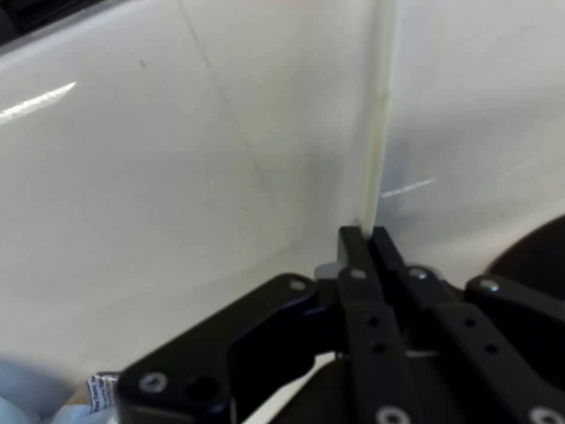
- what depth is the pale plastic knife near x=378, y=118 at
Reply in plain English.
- The estimated depth of the pale plastic knife near x=378, y=118 from the camera is 155 millimeters.
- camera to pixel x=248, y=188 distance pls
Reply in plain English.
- Pixel x=248, y=188 sits 168 millimeters from the camera.
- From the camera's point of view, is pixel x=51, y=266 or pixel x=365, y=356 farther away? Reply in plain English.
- Of pixel x=365, y=356 and pixel x=51, y=266, the one sitting further away is pixel x=51, y=266.
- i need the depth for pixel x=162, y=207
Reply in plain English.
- Pixel x=162, y=207 is at a depth of 169 millimeters.
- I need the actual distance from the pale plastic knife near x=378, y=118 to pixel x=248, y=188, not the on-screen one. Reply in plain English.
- Between the pale plastic knife near x=378, y=118 and pixel x=248, y=188, the distance is 55 millimeters.
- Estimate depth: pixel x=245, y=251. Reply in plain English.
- The camera's distance to pixel x=245, y=251 comes out to 186 millimeters.
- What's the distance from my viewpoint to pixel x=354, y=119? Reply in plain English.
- The estimated depth of pixel x=354, y=119 from the camera is 154 millimeters.
